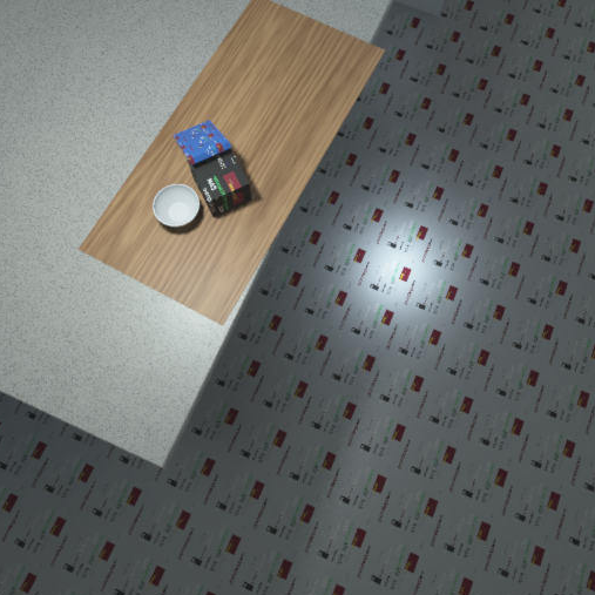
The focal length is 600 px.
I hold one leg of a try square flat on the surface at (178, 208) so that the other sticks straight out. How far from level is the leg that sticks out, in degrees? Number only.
88

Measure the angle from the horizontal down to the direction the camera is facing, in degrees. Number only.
73

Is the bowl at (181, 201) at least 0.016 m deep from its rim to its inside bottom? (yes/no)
Yes

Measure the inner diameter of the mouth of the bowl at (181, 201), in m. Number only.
0.079

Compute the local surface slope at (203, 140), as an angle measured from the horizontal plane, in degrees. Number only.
37

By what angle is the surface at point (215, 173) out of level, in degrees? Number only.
0

